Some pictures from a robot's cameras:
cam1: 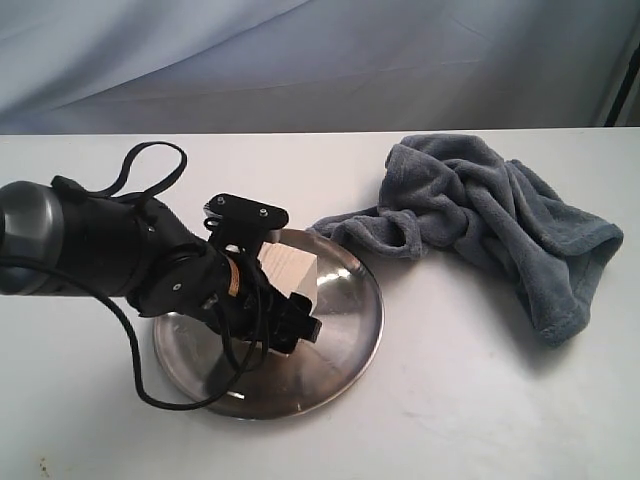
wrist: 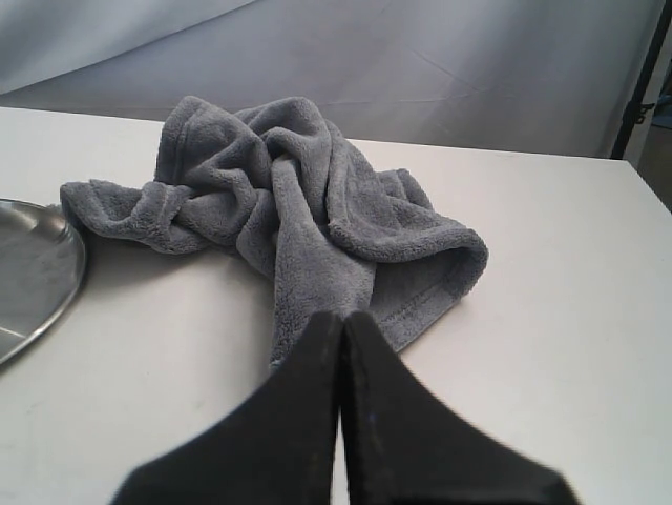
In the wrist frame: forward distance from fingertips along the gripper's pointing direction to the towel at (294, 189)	19.6 cm
